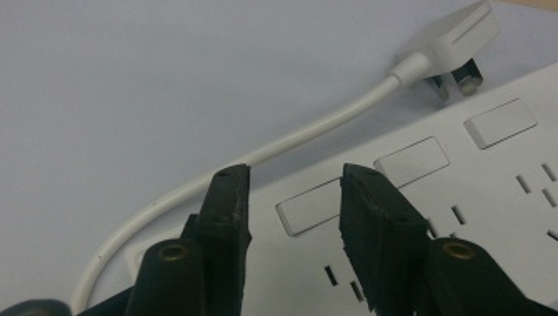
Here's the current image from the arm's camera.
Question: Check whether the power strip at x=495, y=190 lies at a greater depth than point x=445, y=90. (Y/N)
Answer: N

